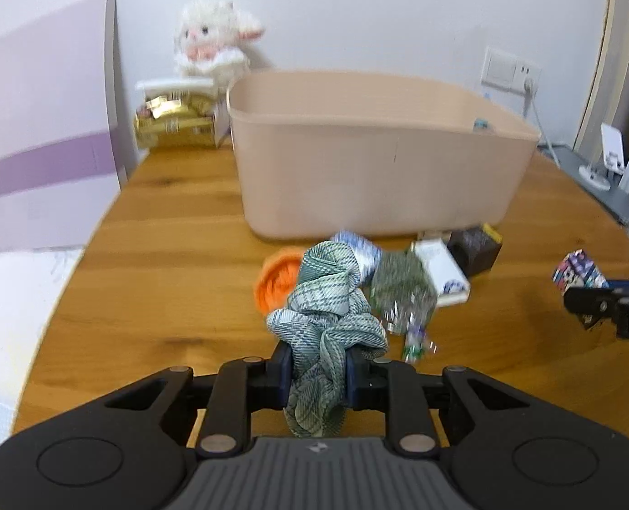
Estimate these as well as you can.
Which is at a greater distance from the camera, the spot at (325, 313) or the bin at (377, 167)? Answer: bin
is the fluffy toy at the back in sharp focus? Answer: no, slightly blurry
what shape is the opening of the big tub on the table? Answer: rectangle with rounded corners
Relative to point (404, 197), how far back does point (200, 186) sit? (Unit: mm) No need to be exact. Number only. Answer: 107
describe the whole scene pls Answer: A black gripper is holding a knotted green and white cloth over a wooden table. Behind it are an orange item, some small packages and a large beige plastic bin, with a fluffy white plush toy further back by the wall. Part of another black gripper holding a colourful wrapped item shows at the right edge.
Any idea how far the spot at (325, 313) is from the bin at (377, 167)? (Unit: mm) No need to be exact. Number only. Answer: 147
Given point (294, 112) and point (308, 264), return the one closer to the camera. Answer: point (308, 264)
